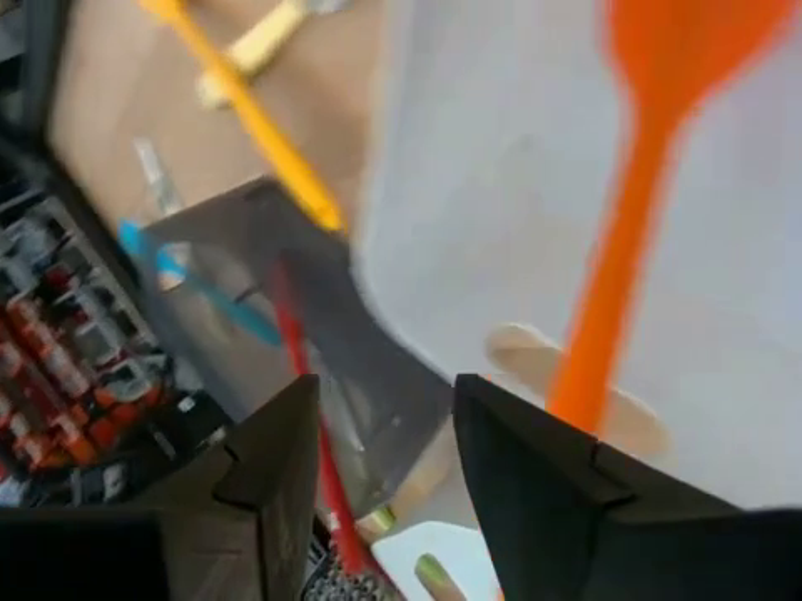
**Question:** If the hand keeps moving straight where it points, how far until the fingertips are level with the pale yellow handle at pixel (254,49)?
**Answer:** 18.1 cm.

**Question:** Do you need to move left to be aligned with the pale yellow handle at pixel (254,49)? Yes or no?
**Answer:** Yes.

